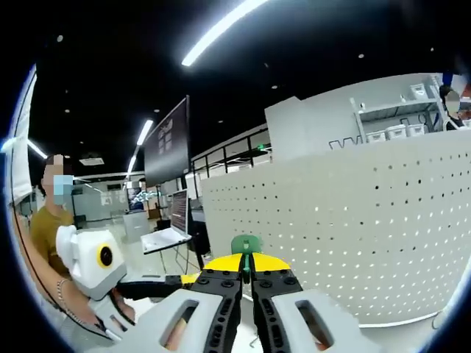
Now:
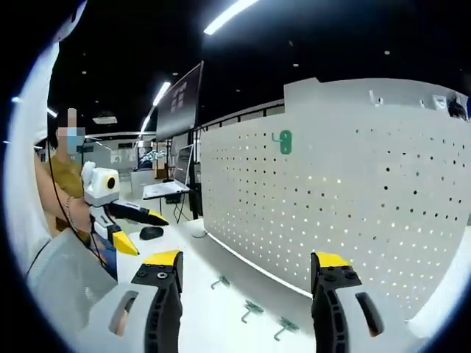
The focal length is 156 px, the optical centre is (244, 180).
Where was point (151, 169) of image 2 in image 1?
[143, 210]
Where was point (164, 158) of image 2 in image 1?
[155, 198]
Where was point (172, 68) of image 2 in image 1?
[153, 105]
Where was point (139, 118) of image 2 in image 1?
[125, 157]
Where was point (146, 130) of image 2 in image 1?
[133, 170]
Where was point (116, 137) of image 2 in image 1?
[104, 179]
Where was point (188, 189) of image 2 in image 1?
[189, 237]
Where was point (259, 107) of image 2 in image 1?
[243, 135]
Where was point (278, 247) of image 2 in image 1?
hidden
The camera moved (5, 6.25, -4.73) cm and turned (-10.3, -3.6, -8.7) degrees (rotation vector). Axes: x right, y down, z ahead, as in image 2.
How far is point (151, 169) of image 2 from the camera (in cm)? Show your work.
Match in image 1: (143, 210)
Lens distortion: too large to triangulate
Estimated depth ≈ 387.8 cm
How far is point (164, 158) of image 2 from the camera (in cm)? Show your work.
Match in image 1: (155, 198)
Lens distortion: too large to triangulate
Estimated depth ≈ 412.1 cm
